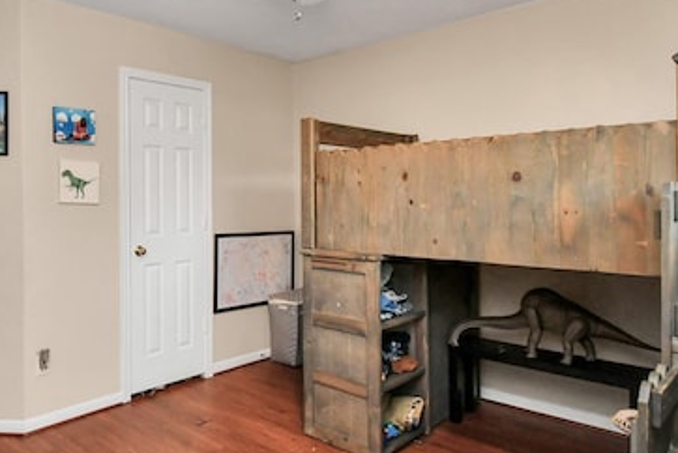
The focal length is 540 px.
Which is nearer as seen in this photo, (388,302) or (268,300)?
(388,302)

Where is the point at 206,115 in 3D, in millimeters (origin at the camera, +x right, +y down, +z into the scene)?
(-956, -803, 3728)

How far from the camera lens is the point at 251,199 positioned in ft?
13.6

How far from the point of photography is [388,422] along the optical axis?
2913 mm

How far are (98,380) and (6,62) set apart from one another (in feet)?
6.30

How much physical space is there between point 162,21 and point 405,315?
2.31 meters

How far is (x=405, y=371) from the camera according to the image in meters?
2.99

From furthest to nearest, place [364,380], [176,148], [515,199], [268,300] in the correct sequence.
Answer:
1. [268,300]
2. [176,148]
3. [364,380]
4. [515,199]

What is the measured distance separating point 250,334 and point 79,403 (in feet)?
4.68

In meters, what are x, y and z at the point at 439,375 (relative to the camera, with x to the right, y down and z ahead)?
(0.54, 0.83, 3.26)

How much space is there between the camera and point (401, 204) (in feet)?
8.60

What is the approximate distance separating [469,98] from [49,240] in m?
2.68

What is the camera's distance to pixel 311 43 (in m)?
3.86

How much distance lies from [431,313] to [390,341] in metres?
0.28

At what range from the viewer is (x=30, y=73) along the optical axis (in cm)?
267

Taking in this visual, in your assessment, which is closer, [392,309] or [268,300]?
[392,309]

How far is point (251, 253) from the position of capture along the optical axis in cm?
412

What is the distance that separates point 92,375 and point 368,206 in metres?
1.92

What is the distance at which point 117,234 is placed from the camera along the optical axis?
3181mm

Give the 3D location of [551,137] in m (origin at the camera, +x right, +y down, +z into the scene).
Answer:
(0.80, -0.35, 2.26)

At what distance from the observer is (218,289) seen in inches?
153

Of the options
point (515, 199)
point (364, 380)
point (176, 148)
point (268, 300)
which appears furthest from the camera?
point (268, 300)

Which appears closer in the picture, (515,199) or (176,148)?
(515,199)
